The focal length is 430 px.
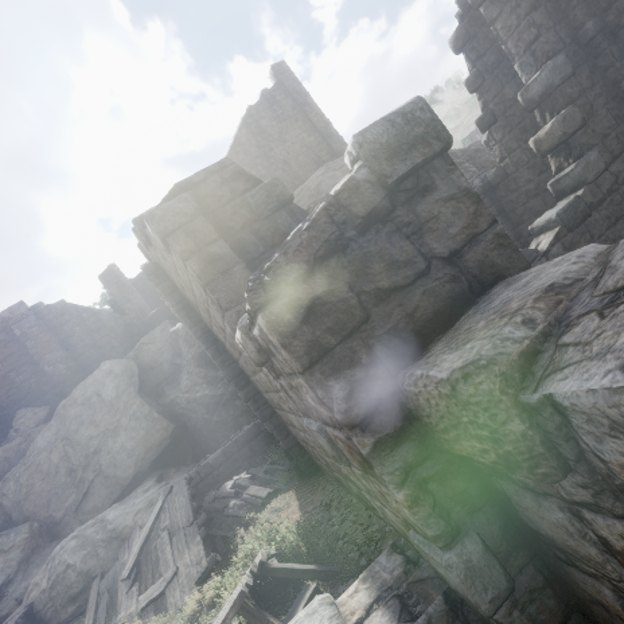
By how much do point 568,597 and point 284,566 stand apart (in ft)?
16.3

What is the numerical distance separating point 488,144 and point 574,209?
17.3 ft

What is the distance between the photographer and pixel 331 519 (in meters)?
7.84

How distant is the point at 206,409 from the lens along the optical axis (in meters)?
19.1

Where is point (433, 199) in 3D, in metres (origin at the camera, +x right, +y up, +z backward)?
(0.61, 0.55, -2.14)

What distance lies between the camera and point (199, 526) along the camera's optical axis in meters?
9.90

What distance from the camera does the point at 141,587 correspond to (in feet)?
32.4

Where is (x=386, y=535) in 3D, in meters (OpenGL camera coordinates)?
(1.11, -3.33, -6.20)

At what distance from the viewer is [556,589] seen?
190 cm

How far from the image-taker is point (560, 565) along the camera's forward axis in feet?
5.85

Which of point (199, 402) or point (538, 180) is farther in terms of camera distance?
point (199, 402)

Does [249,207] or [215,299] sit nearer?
[215,299]

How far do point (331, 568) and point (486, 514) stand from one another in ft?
16.6

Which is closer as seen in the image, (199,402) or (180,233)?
(180,233)

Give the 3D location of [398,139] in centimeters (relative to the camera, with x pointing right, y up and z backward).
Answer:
(42, 84, -212)

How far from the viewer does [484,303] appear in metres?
1.87

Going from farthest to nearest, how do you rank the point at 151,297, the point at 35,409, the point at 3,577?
the point at 151,297 > the point at 35,409 > the point at 3,577

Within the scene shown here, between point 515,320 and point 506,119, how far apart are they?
12311 millimetres

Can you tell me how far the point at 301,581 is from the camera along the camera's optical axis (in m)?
6.48

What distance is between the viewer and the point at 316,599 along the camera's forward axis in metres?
2.67

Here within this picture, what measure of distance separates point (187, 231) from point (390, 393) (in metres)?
5.21

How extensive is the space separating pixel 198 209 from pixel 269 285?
5042mm

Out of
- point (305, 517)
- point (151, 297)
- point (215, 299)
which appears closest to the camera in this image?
point (215, 299)
